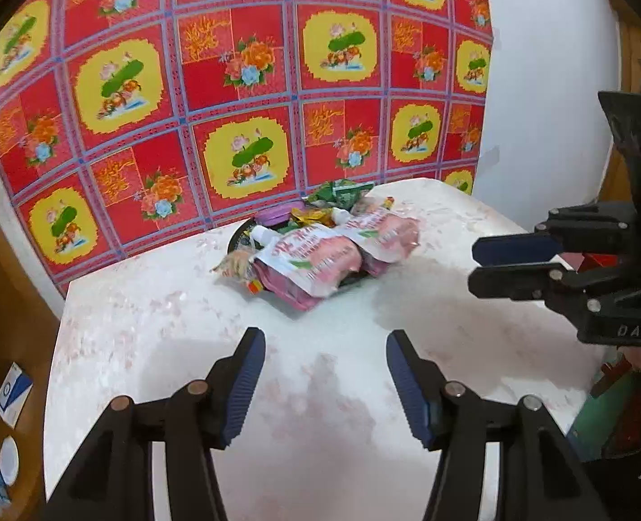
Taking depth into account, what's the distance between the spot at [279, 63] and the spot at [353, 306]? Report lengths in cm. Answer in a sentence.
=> The distance is about 30.2 cm.
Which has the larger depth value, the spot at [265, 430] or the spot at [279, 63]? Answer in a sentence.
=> I think the spot at [279, 63].
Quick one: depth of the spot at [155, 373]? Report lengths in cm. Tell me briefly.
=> 18.6 cm, roughly.
